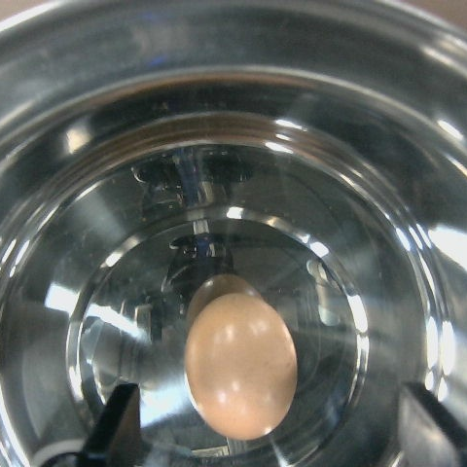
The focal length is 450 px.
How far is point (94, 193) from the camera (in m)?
0.17
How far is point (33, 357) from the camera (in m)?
0.17
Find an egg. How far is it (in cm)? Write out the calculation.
Location: (239, 363)
Edge pixels: (240, 293), (240, 439)
Span in the image = 439 - 293 = 146 px
Real span ≈ 5.5 cm
Distance from the camera = focal length · real span / span in the image = 450 · 5.5 / 146 = 17.0 cm
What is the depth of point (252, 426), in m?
0.17
